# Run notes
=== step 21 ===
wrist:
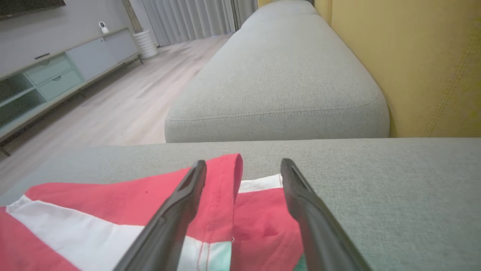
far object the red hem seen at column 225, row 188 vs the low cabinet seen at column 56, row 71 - the low cabinet
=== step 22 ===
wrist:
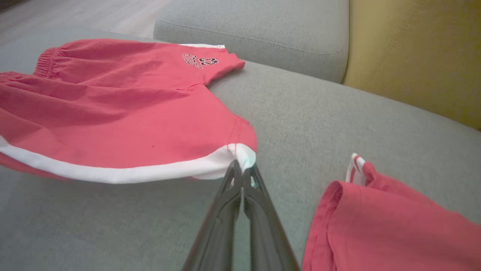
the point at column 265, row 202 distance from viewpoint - 7 cm
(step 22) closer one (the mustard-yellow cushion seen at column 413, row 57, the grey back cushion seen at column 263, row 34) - the mustard-yellow cushion
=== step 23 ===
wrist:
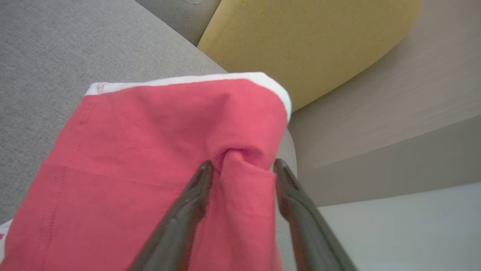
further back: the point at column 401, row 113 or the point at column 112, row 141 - the point at column 401, row 113
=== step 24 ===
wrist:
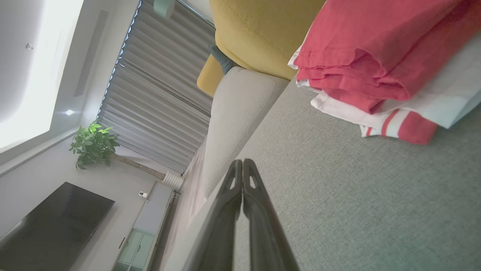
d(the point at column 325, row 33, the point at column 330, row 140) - 11 cm
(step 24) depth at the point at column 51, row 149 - 290 cm
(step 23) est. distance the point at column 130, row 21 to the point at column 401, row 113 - 46 cm
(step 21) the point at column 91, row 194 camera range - 17 cm
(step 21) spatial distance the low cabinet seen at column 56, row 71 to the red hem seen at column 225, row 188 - 246 cm
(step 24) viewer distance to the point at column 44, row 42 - 211 cm
